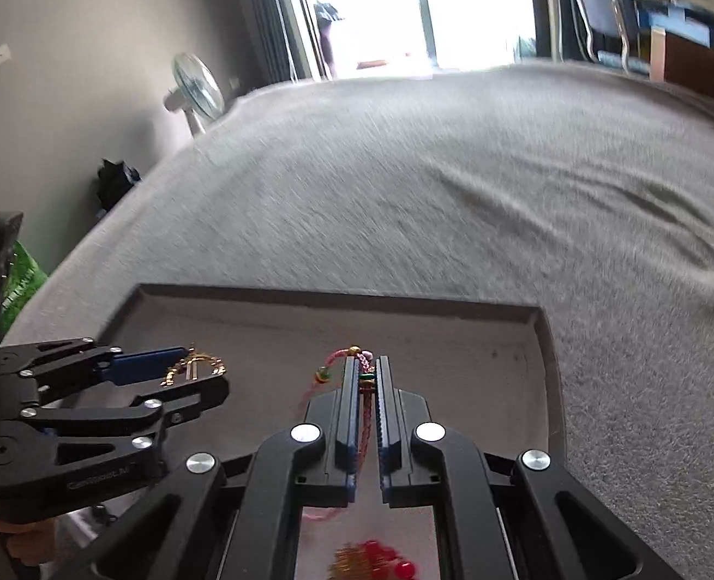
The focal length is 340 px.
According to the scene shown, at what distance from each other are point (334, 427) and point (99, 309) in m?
0.336

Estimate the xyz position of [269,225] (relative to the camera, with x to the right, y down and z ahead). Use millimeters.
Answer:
(-85, -62, 315)

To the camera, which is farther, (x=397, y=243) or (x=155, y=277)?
(x=155, y=277)

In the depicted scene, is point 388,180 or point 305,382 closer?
point 305,382

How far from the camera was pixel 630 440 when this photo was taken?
117 mm

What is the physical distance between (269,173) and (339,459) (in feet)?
1.291

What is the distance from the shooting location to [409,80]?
0.620 m

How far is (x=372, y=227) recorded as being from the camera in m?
0.283

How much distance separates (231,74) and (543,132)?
2.177 meters

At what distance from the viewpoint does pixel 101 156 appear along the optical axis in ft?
3.624

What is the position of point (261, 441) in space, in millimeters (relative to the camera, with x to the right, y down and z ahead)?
(-53, 84, 166)

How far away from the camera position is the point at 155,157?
1404mm

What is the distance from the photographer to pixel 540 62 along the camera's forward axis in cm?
58.2

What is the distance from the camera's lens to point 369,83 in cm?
65.3

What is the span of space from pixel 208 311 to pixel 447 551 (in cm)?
22.2

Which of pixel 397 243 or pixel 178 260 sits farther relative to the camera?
pixel 178 260

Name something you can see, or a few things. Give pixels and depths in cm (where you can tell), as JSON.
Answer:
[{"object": "standing fan", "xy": [193, 89], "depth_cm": 126.2}, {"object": "cluttered desk", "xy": [696, 1]}, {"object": "bright glass door", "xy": [411, 1]}]

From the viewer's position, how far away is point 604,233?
21.8cm
